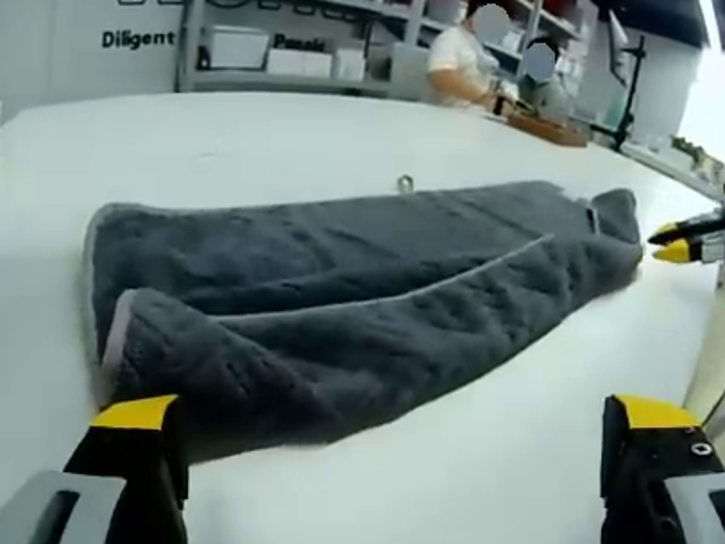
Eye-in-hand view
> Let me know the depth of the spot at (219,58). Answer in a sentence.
The distance between the camera and the spot at (219,58) comes out to 1.947 m.
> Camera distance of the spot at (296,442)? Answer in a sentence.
The camera is separated from the spot at (296,442) by 0.165 m.
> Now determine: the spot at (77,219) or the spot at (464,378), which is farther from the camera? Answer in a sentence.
Of the pair the spot at (77,219) and the spot at (464,378), the one farther out is the spot at (77,219).
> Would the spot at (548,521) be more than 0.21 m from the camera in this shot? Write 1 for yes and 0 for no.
0
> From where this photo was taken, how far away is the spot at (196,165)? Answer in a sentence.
Looking through the camera, the spot at (196,165) is about 0.437 m away.
